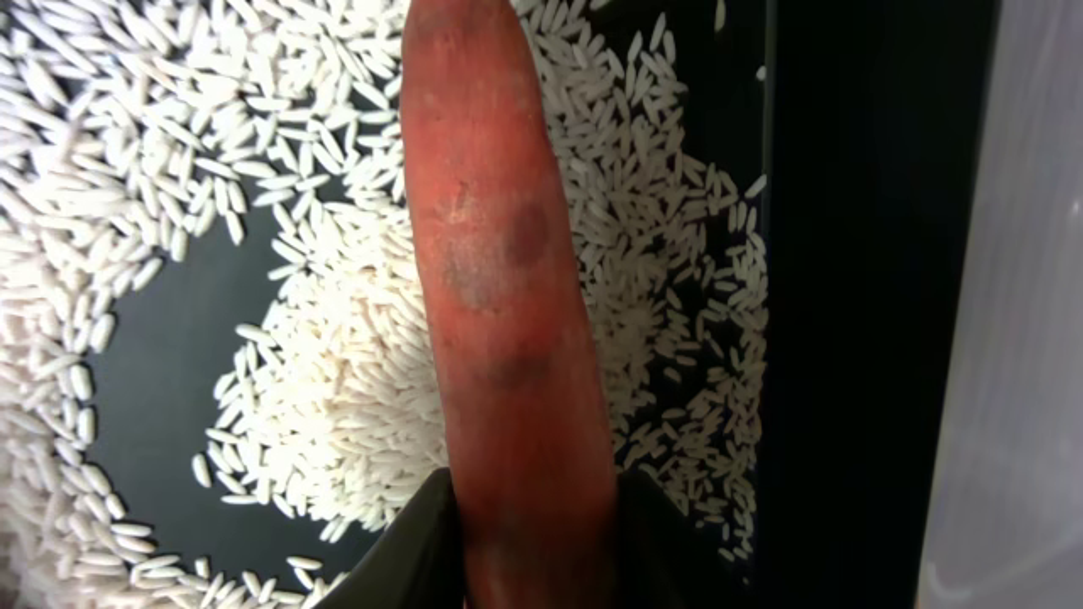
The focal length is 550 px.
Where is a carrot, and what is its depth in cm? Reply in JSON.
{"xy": [510, 327], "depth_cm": 7.6}
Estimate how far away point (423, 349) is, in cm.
10.8
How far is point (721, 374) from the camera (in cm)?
13.6
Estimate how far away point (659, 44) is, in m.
0.110
